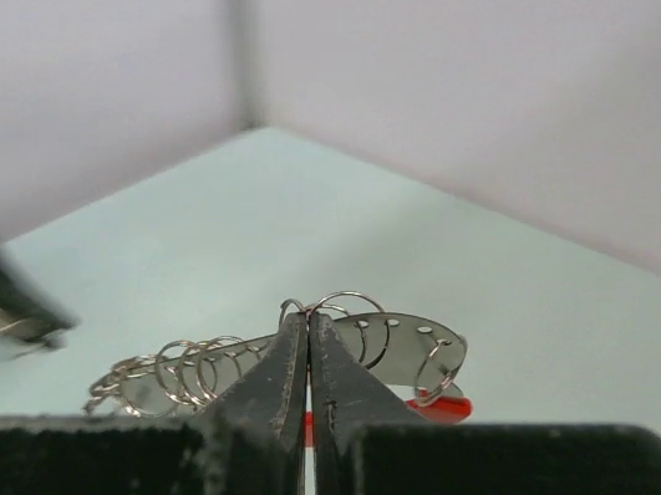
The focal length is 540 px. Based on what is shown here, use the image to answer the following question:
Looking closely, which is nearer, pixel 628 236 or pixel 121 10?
pixel 628 236

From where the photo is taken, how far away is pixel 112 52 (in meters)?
0.791

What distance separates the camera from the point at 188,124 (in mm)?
938

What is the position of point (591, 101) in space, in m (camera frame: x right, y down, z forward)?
(0.290, -0.162, 0.607)

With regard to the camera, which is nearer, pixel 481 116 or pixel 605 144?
pixel 605 144

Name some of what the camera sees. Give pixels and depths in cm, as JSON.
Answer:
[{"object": "holed silver plate", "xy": [396, 336], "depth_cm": 15.2}]

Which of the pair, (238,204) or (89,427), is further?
(238,204)

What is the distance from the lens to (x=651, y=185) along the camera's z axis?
605mm

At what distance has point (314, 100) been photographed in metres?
0.895

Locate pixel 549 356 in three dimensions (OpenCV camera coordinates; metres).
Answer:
(0.218, 0.109, 0.538)

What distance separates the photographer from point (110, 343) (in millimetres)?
559

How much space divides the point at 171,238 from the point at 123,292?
11.6cm

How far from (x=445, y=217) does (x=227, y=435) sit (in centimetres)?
72.9

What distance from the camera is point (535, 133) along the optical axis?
66.7 centimetres

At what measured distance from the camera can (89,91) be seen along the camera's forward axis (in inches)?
30.90

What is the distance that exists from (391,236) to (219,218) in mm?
241

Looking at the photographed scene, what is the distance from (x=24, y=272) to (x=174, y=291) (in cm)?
20.7

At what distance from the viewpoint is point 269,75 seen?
0.942 m
